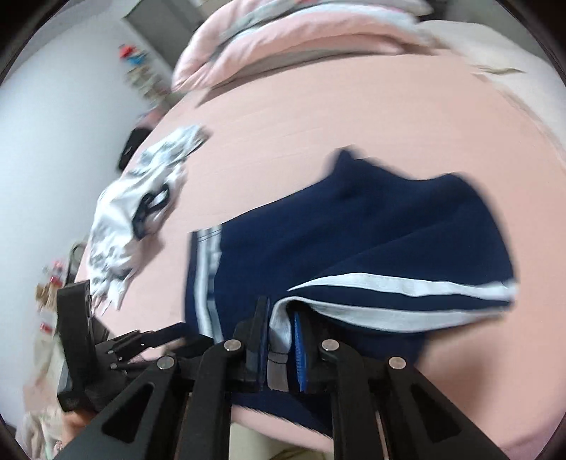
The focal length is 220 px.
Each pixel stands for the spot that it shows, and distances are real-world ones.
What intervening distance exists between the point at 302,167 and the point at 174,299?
233 millimetres

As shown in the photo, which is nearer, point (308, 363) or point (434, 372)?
point (308, 363)

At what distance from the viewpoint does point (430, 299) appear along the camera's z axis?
4.56 inches

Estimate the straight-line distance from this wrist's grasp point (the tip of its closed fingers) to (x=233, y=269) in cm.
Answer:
10.3

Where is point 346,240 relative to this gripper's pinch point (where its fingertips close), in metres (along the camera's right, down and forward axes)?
(0.049, -0.041, 0.043)

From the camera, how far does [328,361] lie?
70 mm

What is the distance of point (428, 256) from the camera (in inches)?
5.10

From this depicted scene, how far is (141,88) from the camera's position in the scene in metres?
1.650

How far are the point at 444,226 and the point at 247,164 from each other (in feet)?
0.888

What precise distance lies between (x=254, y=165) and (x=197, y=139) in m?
0.274

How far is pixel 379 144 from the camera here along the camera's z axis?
0.711 ft

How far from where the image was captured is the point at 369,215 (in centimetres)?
17.1

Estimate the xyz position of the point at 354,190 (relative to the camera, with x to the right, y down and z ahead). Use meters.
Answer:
(0.063, -0.050, 0.188)

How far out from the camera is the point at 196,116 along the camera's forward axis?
0.618m

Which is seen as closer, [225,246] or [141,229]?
[225,246]

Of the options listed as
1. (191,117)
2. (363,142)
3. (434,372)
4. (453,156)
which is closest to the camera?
(434,372)

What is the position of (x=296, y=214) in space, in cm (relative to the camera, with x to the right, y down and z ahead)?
(1.1, -3.1, 20.8)

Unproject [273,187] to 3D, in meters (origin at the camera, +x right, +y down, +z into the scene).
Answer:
(-0.013, -0.071, 0.258)

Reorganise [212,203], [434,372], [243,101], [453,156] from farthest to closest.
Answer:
1. [243,101]
2. [212,203]
3. [453,156]
4. [434,372]

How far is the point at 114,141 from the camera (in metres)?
1.635

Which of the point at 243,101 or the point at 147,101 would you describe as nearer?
the point at 243,101

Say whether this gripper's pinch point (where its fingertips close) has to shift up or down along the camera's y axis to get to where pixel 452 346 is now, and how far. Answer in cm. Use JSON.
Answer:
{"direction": "down", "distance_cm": 3.3}

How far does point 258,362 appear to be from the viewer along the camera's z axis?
0.223 feet

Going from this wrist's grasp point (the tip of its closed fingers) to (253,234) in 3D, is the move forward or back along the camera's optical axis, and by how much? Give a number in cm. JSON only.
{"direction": "forward", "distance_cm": 9.4}

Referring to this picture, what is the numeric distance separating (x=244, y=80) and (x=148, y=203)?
1.889ft

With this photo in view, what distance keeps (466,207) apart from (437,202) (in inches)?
1.09

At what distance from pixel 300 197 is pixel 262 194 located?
0.213 ft
